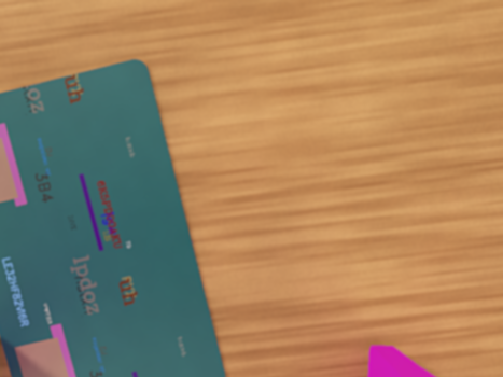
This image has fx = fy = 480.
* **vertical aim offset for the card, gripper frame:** up: 4 cm
